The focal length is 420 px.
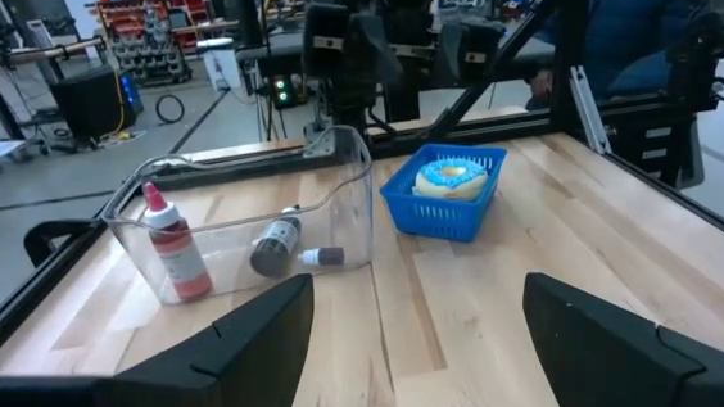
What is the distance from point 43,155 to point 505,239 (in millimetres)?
4565

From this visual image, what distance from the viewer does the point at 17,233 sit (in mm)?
2588

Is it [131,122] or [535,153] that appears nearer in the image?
[535,153]

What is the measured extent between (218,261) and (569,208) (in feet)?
1.30

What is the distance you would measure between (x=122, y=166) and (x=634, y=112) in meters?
3.57

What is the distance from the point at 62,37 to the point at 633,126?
17.216 ft

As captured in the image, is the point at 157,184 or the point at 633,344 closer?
the point at 633,344

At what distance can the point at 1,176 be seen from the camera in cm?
350.2

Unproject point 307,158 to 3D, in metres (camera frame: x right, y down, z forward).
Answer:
(-0.088, -0.073, 0.684)

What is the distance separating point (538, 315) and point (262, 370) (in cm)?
6.4

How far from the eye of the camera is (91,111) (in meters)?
3.75

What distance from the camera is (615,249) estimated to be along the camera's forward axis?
40.4 cm

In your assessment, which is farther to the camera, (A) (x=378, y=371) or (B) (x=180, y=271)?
(B) (x=180, y=271)

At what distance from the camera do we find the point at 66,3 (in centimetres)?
434.3

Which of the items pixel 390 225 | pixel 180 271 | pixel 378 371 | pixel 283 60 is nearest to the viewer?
pixel 378 371

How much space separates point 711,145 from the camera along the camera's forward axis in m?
2.29

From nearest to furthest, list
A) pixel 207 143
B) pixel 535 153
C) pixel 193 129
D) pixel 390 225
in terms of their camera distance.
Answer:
pixel 390 225
pixel 535 153
pixel 207 143
pixel 193 129

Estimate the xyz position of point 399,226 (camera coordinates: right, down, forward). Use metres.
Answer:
(0.044, 0.027, 0.479)

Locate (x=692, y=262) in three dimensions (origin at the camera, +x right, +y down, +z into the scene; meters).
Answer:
(0.312, 0.055, 0.371)

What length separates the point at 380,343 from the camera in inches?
13.45

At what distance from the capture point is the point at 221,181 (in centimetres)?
68.5

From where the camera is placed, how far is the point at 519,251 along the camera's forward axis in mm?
425

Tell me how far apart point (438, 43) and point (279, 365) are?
37.7cm
